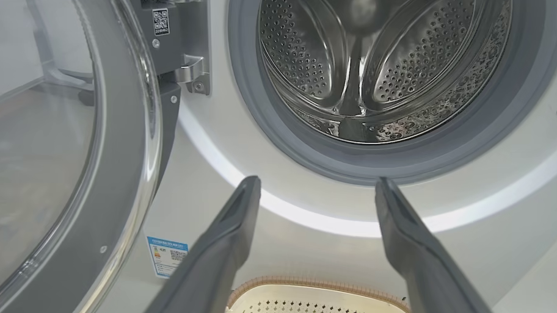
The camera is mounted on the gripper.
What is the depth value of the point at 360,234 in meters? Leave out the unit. 0.417
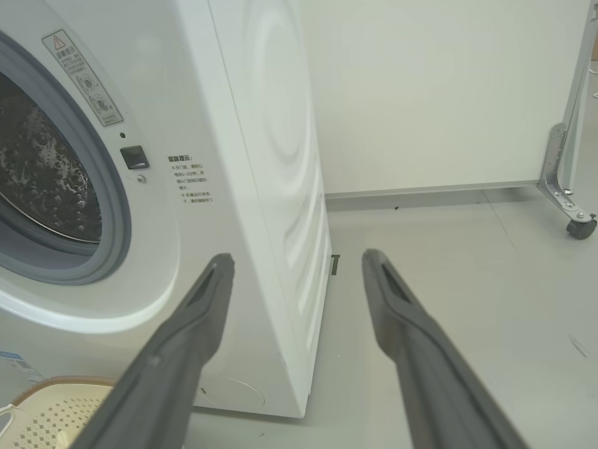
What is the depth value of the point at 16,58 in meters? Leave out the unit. 0.283
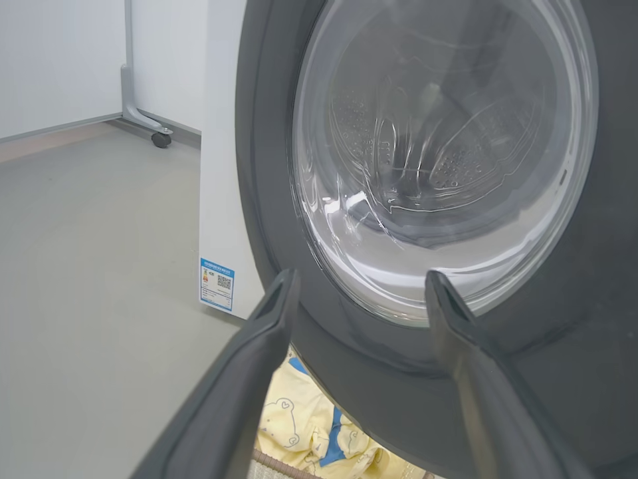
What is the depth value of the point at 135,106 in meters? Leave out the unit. 1.308
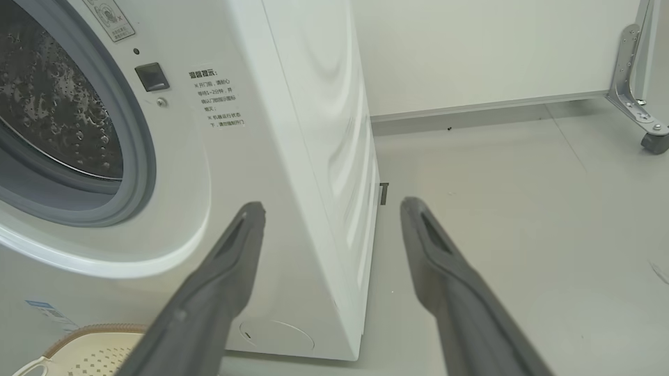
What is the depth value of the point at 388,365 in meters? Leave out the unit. 0.535
